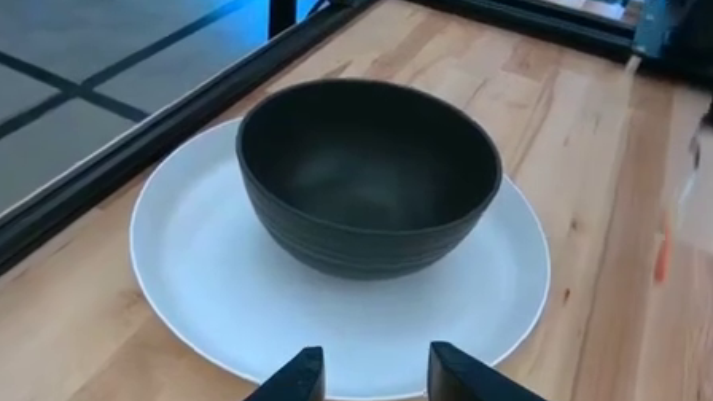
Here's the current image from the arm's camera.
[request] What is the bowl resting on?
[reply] A white plate.
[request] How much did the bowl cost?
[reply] Can't tell from the photo.
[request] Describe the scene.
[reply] A dark, empty bowl sits on a large white plate on a light wooden tabletop. Two dark gripper fingertips show at the bottom edge. Black frame bars border the table, with a grey floor crossed by dark lines beyond.
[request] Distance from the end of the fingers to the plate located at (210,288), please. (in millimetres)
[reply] The plate located at (210,288) is 207 millimeters away.
